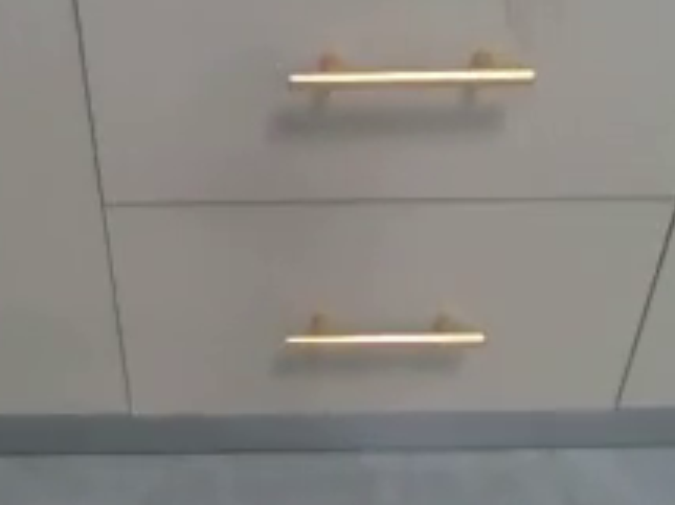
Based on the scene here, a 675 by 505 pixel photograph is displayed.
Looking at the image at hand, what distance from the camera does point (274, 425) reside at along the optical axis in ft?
2.759

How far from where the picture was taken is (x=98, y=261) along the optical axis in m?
0.672

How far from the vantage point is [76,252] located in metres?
0.665

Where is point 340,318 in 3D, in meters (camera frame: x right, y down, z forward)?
(-0.001, 0.046, 0.712)

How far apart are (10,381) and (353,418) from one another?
278 millimetres

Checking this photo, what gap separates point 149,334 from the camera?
28.05 inches

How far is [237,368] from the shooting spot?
73.6cm

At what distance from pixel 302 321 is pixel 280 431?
17.2cm

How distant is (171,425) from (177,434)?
1.4cm

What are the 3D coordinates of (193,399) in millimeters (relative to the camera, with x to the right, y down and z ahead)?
(-110, 111, 756)

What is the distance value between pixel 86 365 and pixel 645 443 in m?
0.475

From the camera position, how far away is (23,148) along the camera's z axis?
61.7 centimetres

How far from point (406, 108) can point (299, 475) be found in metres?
0.357

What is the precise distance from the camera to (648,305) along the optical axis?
728 mm

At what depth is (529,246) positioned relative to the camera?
2.248 feet

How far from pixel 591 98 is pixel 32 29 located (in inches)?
12.81

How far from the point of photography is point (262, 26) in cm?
57.9

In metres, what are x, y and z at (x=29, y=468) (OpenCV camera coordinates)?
(-0.260, 0.182, 0.831)
